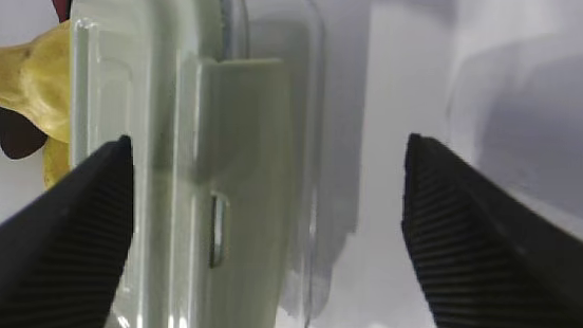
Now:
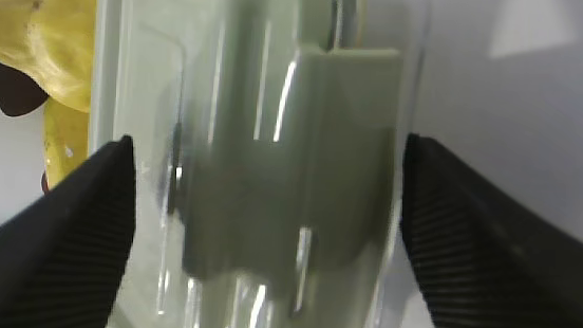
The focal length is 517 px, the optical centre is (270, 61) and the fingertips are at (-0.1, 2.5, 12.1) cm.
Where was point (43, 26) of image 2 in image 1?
[34, 71]
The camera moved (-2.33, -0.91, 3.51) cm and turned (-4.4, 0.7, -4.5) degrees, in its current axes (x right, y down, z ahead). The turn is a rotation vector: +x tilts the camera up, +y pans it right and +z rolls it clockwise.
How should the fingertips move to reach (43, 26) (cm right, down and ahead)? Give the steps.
Match in image 1: (34, 71)
Lens distortion: small
With the camera's turn undone = (34, 71) rotated by (4.4, -0.7, 4.5) degrees = (27, 12)
Disparity in x = 27 − 43 = -16 px
Pixels from centre = 27 − 270 = -243 px
Depth = (focal length × move right − pixels from centre × move ahead) ÷ disparity = (517 × (-2.33) − (-243) × 3.51) ÷ (-16) = (-1204.61 − (-852.93)) ÷ (-16) = -351.68 ÷ (-16) = 22.0 cm
Right of the camera = (x − centre x) × depth ÷ focal length = (43 − 270) × 22.0 ÷ 517 = -9.7 cm
Down from the camera = (y − centre y) × depth ÷ focal length = (26 − 61) × 22.0 ÷ 517 = -1.5 cm
From the fingertips = (right, down, depth) − fingertips = (-9.7, -1.5, 22.0) − (-0.1, 2.5, 12.1) = (-9.6, -4.0, 9.9) cm
If I closed now, would that point be between the fingertips? no
